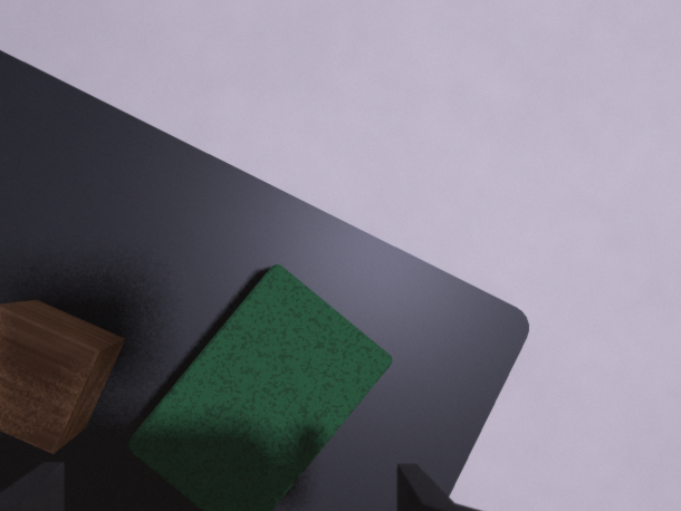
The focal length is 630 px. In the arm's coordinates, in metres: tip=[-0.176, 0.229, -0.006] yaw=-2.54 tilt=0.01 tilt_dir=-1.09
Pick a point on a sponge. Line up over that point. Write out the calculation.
Sponge: pixel (259, 402)
Going straight down, the gripper lands at: (246, 425)
Gap right in the picture ~ 0.005 m
Gap up in the picture ~ 0.009 m
Picture right, in the arm's axes = (cos(yaw), sin(yaw)) = (cos(-2.54), sin(-2.54)) = (-0.824, -0.566)
Picture up, in the arm's axes = (-sin(yaw), cos(yaw)) = (0.566, -0.824)
Move = gap right * picture right + gap up * picture up = 0.005 * (-0.824, -0.566) + 0.009 * (0.566, -0.824) = (0.001, -0.010) m
Goal = tip + move = (-0.176, 0.229) + (0.001, -0.010) = (-0.175, 0.219) m
Length of the move = sqrt(0.001**2 + (-0.010)**2) = 0.010 m
Lined up to begin with (within 0.02 m)? 0.010 < 0.02, so yes
